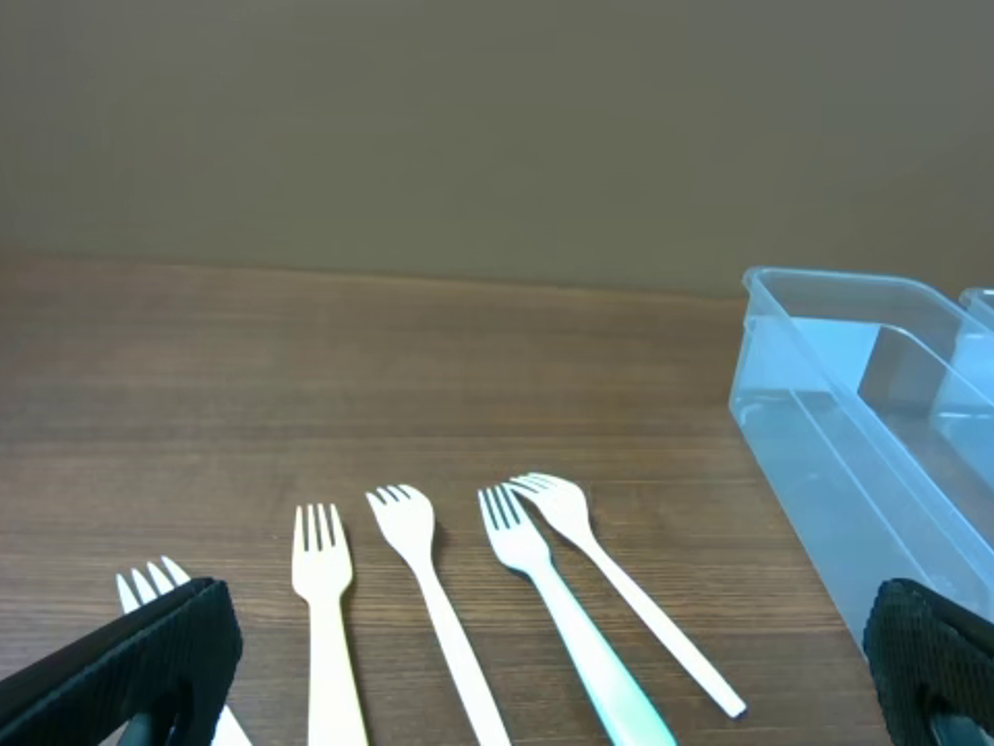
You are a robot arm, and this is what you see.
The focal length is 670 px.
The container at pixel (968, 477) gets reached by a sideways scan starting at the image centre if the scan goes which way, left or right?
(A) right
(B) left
A
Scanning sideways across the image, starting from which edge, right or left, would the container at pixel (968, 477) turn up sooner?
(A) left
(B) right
B
